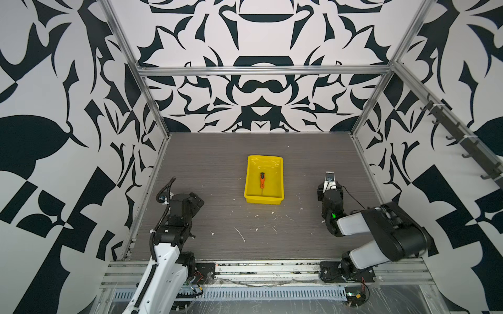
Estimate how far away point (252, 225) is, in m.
0.873
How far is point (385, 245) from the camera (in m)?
0.470
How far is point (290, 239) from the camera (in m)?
0.840
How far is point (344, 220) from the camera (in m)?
0.654
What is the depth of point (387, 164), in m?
0.989
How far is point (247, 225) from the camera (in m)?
0.879
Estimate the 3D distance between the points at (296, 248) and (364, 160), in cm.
68.9
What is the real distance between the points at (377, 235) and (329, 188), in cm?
32.0
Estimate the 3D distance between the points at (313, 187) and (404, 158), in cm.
41.1
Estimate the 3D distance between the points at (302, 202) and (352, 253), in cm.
32.7
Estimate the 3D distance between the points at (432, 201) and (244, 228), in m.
0.732
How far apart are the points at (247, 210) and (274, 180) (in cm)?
23.5
